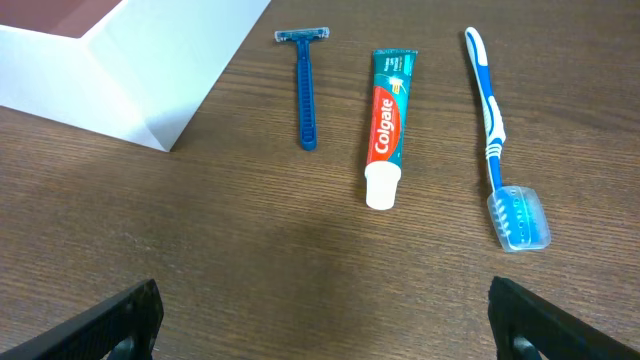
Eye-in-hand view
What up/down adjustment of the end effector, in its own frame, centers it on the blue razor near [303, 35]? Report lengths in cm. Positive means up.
+6.8
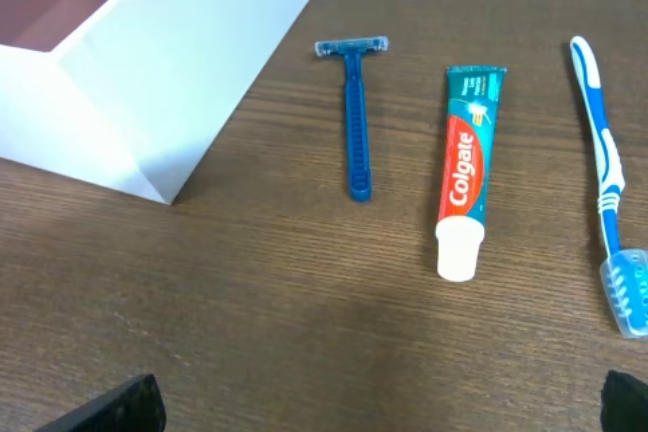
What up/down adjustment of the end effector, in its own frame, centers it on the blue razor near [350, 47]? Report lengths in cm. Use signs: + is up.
+6.8
